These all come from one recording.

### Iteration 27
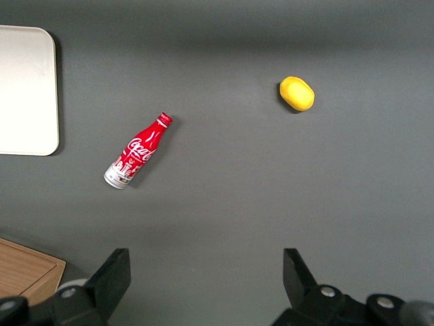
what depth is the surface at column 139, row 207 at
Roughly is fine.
61 centimetres
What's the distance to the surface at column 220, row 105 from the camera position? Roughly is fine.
58 centimetres
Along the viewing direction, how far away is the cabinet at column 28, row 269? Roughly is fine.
56 centimetres
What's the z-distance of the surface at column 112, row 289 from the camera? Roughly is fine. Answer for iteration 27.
12 centimetres

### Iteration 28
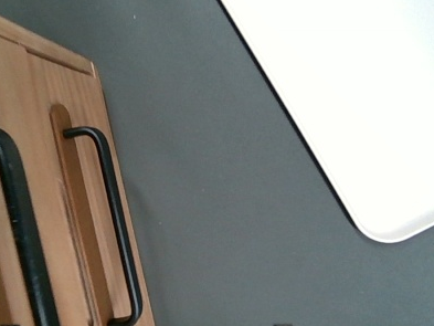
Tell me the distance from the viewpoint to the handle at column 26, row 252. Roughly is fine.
18 centimetres
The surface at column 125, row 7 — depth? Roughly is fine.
45 centimetres
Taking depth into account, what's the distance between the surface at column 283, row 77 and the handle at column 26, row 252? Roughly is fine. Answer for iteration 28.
32 centimetres
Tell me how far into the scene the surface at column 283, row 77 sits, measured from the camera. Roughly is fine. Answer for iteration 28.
44 centimetres
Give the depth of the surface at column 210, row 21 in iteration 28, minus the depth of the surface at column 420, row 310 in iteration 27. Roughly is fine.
32 centimetres
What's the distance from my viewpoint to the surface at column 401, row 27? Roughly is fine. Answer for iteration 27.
57 centimetres
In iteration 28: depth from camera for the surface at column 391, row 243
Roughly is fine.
45 centimetres
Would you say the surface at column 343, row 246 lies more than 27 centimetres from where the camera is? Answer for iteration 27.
yes
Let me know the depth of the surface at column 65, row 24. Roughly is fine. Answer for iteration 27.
55 centimetres
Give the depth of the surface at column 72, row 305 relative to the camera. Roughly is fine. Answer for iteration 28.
28 centimetres
